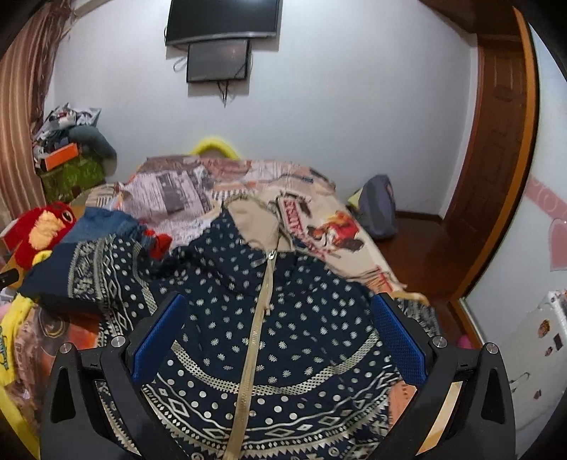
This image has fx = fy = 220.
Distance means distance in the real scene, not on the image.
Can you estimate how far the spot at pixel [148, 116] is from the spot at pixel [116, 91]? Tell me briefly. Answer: Estimated: 15.6 inches.
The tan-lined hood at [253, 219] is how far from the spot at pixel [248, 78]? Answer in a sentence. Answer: It comes to 46.1 inches.
